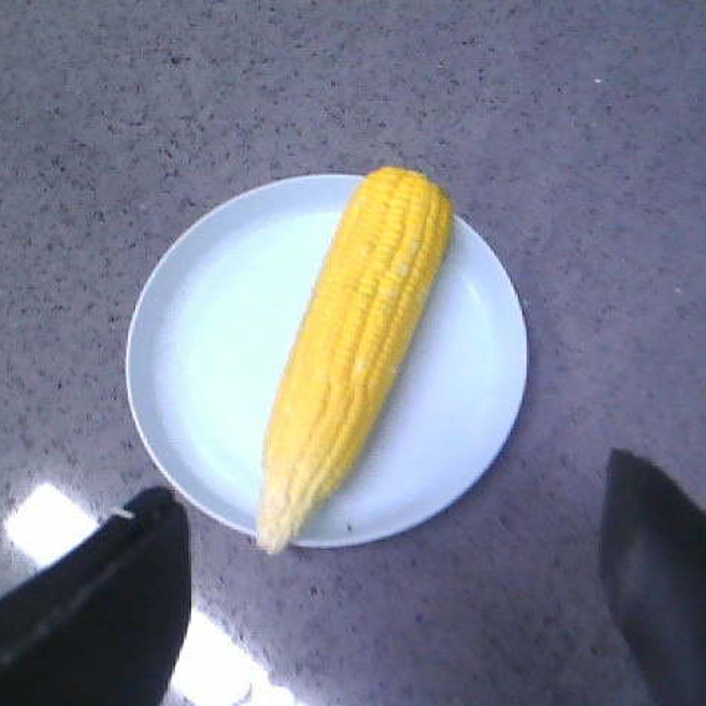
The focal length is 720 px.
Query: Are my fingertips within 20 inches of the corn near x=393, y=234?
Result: Yes.
